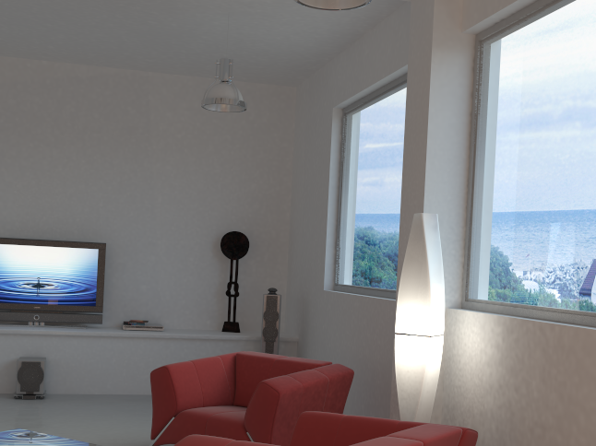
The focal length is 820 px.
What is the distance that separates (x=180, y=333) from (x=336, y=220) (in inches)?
82.1

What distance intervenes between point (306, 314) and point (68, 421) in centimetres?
277

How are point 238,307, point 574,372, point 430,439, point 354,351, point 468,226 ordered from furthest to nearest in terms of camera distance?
point 238,307, point 354,351, point 468,226, point 574,372, point 430,439

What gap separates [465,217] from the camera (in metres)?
5.40

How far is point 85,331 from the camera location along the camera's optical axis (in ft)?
27.2

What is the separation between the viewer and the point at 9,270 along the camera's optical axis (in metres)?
8.48

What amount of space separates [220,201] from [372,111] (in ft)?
8.48

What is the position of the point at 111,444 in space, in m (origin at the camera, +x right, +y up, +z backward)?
(-1.42, -1.68, -6.10)

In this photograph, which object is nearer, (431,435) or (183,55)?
(431,435)

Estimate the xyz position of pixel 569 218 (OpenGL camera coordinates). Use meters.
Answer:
(1.42, 0.02, -4.30)

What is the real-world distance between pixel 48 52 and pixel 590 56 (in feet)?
19.7

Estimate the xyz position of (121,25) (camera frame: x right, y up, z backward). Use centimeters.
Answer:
(-158, 177, -742)

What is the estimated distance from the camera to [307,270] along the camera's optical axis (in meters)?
8.66

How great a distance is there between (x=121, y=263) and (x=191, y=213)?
3.15 feet

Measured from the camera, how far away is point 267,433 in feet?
16.8

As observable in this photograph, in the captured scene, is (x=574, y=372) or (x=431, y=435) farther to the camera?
(x=574, y=372)

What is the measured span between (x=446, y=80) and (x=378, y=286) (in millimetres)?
2146

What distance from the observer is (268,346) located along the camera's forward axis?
333 inches

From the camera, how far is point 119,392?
8.38m

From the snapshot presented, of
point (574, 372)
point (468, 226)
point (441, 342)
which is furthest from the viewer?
point (468, 226)

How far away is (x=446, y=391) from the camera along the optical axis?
5.27 m

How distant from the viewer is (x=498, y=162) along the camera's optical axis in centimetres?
509

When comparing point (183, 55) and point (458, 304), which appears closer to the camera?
point (458, 304)
